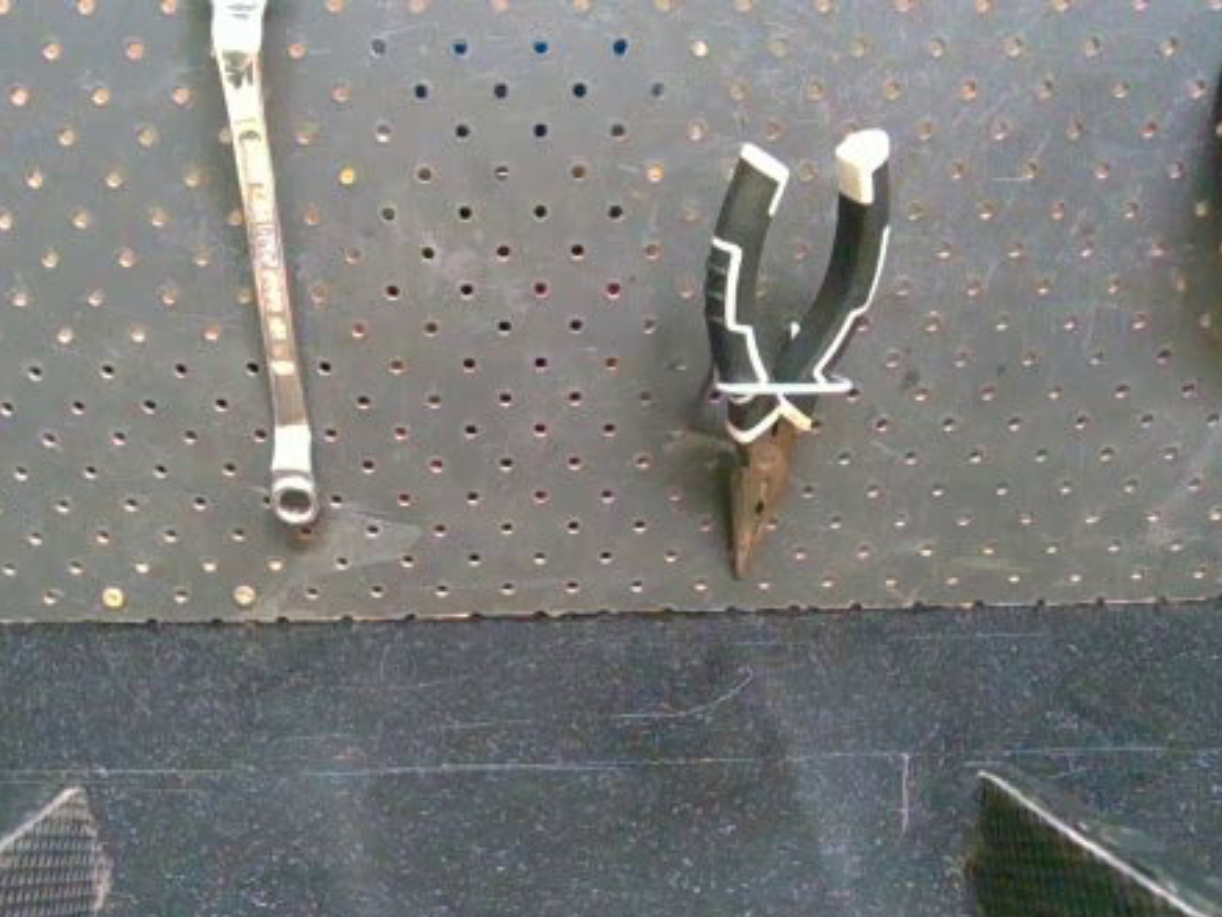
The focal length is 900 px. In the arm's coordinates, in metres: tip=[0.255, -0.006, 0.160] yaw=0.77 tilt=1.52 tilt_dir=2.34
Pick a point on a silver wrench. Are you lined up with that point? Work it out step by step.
Silver wrench: pixel (268, 265)
Going straight down, the gripper lands: below the picture
Gap right in the picture ≈ -0.097 m
Gap up in the picture ≈ 0.229 m
Picture right, in the arm's axes = (cos(yaw), sin(yaw)) = (cos(0.77), sin(0.77)) = (0.718, 0.696)
Picture up, in the arm's axes = (-sin(yaw), cos(yaw)) = (-0.696, 0.718)
Move = gap right · picture right + gap up · picture up = -0.097 · (0.718, 0.696) + 0.229 · (-0.696, 0.718) = (-0.229, 0.097) m
Target = tip + move = (0.255, -0.006) + (-0.229, 0.097) = (0.026, 0.091) m
Distance to move = √((-0.229)² + 0.097²) = 0.249 m
Lined up (within 0.02 m)? 0.249 ≥ 0.02, so no
